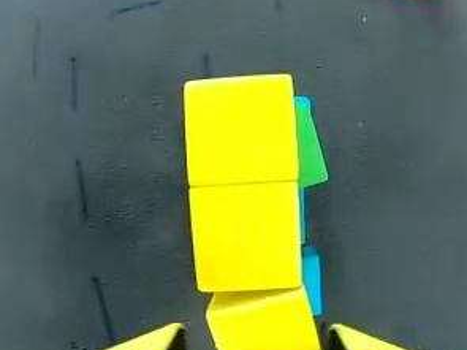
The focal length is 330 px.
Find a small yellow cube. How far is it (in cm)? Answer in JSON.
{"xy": [246, 227], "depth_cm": 9.1}
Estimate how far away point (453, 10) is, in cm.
17.0
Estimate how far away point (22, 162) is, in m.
0.18
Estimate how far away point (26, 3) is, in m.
0.17
